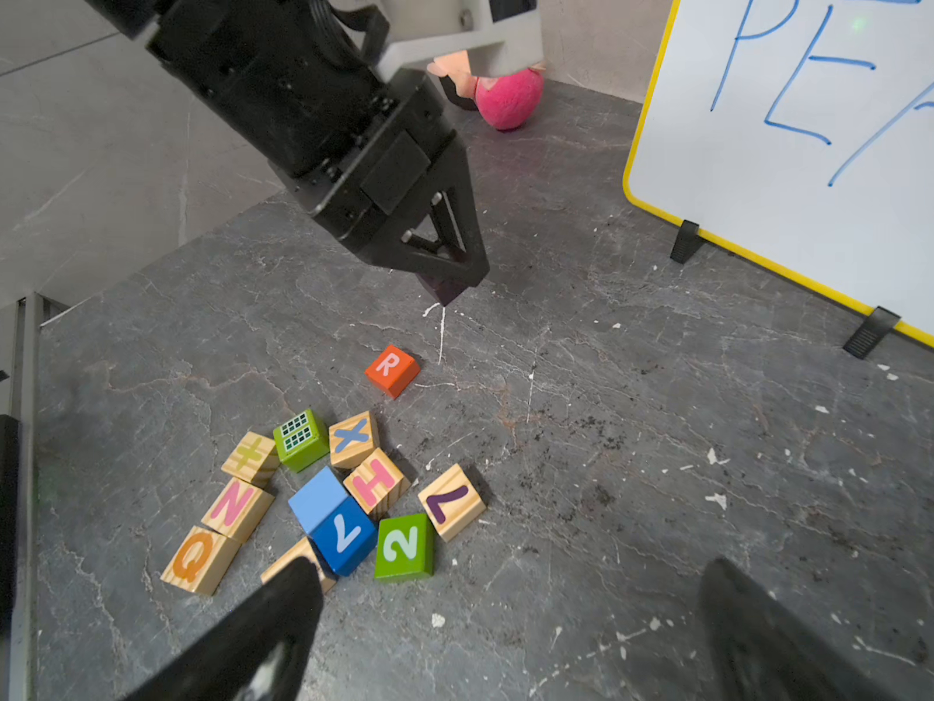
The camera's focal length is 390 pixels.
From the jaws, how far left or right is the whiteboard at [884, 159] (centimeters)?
About 22 cm right, I think.
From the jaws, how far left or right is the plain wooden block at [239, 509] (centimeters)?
About 18 cm left, I think.
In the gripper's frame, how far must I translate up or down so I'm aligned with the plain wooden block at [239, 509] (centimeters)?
Move the gripper 11 cm down.
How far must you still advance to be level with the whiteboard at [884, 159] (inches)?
It's 8 in.
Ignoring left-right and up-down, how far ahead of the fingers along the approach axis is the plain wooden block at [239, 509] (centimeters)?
That'd be 12 cm.
